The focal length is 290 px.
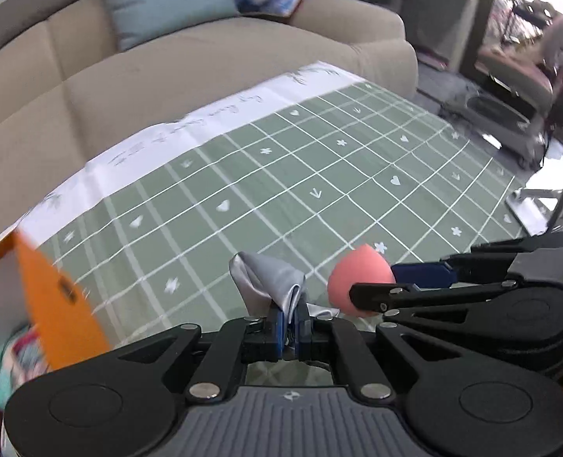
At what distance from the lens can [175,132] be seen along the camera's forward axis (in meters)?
0.399

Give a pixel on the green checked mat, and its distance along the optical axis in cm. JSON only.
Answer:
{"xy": [329, 162], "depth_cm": 35.2}

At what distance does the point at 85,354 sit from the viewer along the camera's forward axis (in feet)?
0.512

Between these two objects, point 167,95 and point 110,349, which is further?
point 167,95

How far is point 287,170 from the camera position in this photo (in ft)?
1.126

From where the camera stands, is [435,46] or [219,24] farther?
[435,46]

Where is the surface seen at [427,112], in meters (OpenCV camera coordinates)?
(0.253, -0.205, 0.437)

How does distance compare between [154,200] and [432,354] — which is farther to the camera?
[154,200]

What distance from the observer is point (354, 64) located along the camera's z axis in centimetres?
65.3

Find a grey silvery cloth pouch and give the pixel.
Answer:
(268, 277)

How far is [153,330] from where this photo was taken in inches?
9.00

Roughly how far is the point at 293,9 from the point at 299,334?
103.5cm

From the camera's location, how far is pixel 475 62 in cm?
139.5

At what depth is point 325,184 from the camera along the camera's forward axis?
33.0cm

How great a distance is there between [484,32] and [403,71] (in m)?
1.313

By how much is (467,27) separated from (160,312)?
2153mm

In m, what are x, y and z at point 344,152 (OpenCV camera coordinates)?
(0.081, -0.098, 0.364)

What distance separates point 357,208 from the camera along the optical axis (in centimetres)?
30.8

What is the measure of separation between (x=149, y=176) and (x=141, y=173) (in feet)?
0.053
